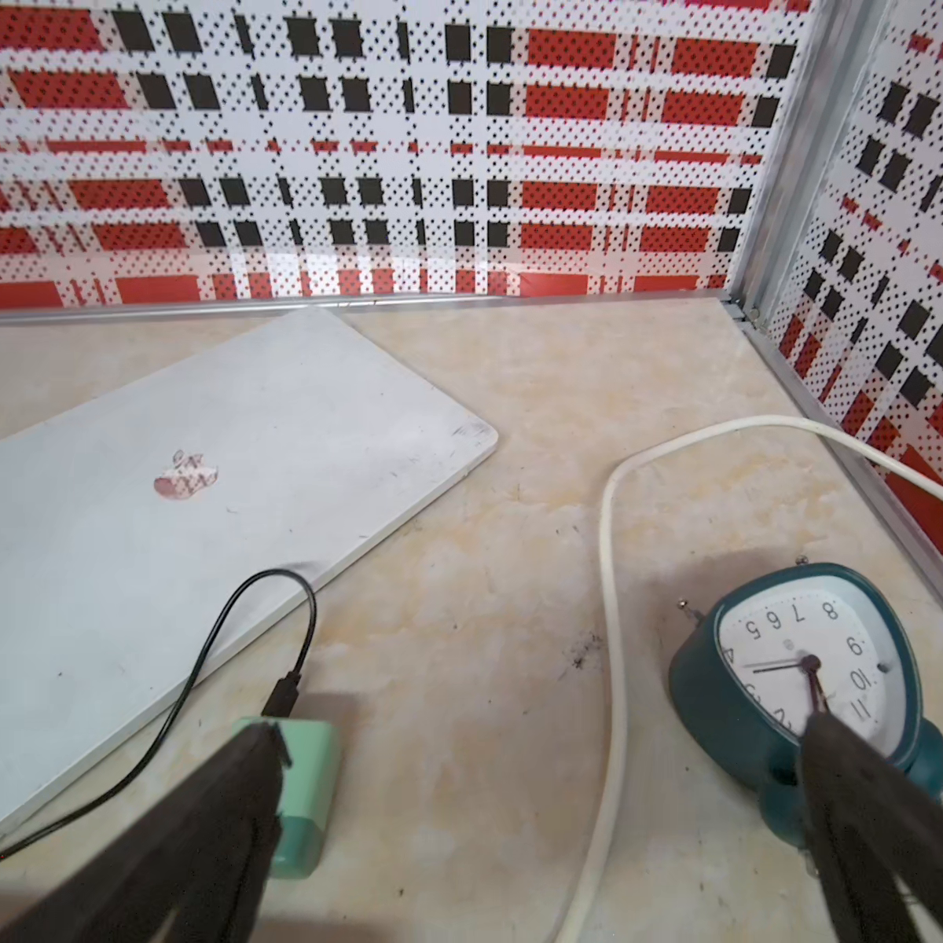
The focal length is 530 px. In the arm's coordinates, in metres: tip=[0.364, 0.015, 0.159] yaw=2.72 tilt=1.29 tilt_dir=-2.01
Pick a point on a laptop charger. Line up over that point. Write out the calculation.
Laptop charger: pixel (315, 793)
Going straight down, the gripper lands at: (514, 926)
Gap right in the image ≈ -0.076 m
Gap up in the image ≈ 0.032 m
Image right, in the arm's axes = (cos(yaw), sin(yaw)) = (cos(2.72), sin(2.72)) = (-0.912, 0.409)
Image up, in the arm's axes = (-sin(yaw), cos(yaw)) = (-0.409, -0.912)
Move = gap right × image right + gap up × image up = -0.076 × (-0.912, 0.409) + 0.032 × (-0.409, -0.912) = (0.056, -0.060) m
Goal = tip + move = (0.364, 0.015) + (0.056, -0.060) = (0.420, -0.045) m
Length of the move = √(0.056² + (-0.060)²) = 0.082 m
Lined up before the move (within 0.02 m)? 0.082 ≥ 0.02, so no
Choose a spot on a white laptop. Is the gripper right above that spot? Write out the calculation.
White laptop: pixel (57, 571)
Going straight down, the gripper lands at: (514, 926)
Gap right in the image ≈ -0.229 m
Gap up in the image ≈ 0.121 m
Image right, in the arm's axes = (cos(yaw), sin(yaw)) = (cos(2.72), sin(2.72)) = (-0.912, 0.409)
Image up, in the arm's axes = (-sin(yaw), cos(yaw)) = (-0.409, -0.912)
Move = gap right × image right + gap up × image up = -0.229 × (-0.912, 0.409) + 0.121 × (-0.409, -0.912) = (0.159, -0.204) m
Goal = tip + move = (0.364, 0.015) + (0.159, -0.204) = (0.523, -0.189) m
Length of the move = √(0.159² + (-0.204)²) = 0.259 m
Lined up (within 0.02 m)? 0.259 ≥ 0.02, so no
